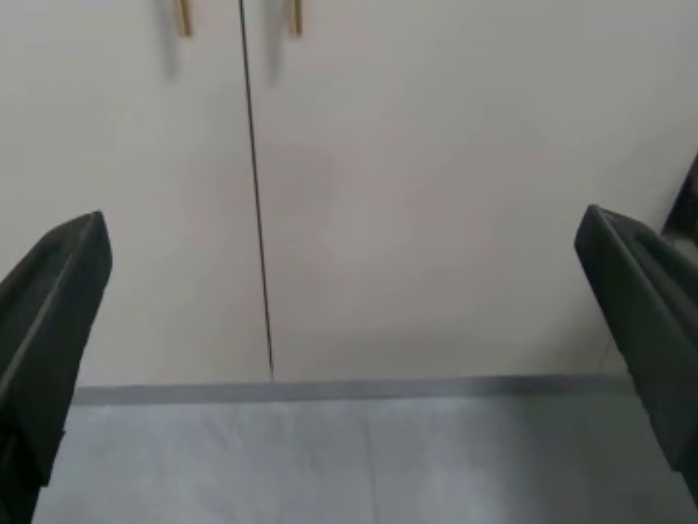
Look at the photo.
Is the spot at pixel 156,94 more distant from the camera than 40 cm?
yes
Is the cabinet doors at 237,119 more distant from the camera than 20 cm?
yes
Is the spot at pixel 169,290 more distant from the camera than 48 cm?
yes
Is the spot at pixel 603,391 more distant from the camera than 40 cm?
yes
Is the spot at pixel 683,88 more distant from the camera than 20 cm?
yes
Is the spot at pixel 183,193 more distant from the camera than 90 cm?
no
